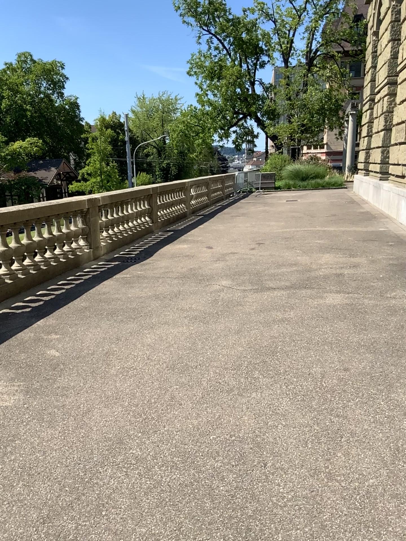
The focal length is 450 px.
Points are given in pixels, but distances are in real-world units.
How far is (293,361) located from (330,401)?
24.6 inches

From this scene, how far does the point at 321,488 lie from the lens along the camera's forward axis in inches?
81.7

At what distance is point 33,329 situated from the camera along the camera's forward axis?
446 cm

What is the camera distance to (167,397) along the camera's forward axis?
2941mm

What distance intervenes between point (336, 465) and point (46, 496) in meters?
1.40

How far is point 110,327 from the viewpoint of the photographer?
4.31 meters

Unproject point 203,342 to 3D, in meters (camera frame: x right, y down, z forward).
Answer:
(0.01, 0.66, 3.83)

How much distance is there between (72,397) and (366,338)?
2.37 metres

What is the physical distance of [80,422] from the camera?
2.70 m

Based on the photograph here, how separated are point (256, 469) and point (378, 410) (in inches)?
36.3

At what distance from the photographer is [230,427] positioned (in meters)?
2.58

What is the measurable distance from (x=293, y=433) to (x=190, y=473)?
637 millimetres

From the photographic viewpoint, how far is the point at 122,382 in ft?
10.4

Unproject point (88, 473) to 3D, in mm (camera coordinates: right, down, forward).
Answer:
(-567, 1045, 2250)

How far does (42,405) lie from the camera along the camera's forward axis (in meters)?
2.93

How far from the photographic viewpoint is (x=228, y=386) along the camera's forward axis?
305cm

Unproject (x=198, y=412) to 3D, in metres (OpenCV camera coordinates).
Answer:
(-0.02, 0.90, 2.75)
